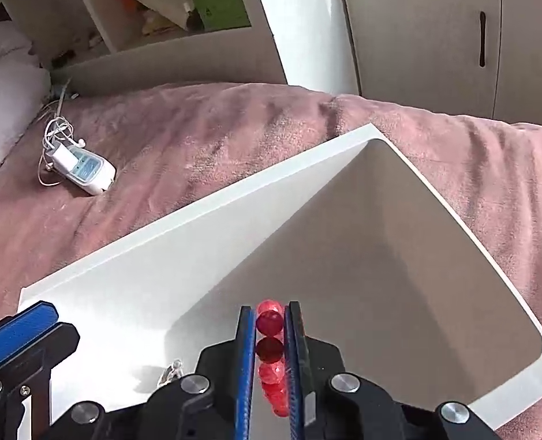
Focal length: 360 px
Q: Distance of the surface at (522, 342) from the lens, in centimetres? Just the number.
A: 11.8
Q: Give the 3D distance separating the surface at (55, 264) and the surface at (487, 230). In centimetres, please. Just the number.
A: 45.6
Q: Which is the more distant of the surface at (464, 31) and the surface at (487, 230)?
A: surface at (464, 31)
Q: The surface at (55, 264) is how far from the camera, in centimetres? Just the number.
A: 37.7
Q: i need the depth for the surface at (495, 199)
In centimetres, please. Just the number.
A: 25.2
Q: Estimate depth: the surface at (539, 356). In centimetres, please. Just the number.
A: 10.2
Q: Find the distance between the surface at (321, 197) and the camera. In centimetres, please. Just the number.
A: 23.0
